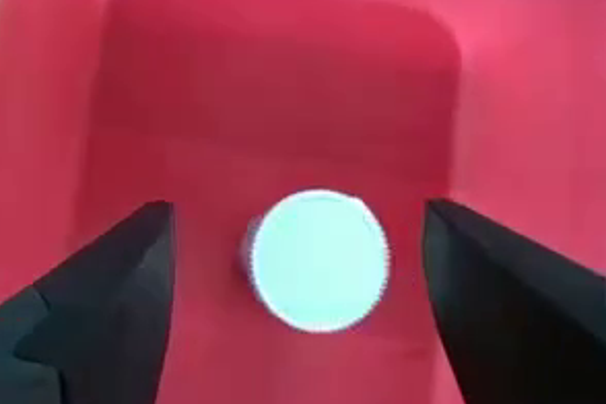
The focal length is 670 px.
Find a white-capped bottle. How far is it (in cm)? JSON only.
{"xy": [318, 260], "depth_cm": 12.7}
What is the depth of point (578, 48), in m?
0.170
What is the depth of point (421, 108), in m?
0.204
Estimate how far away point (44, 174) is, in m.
0.174
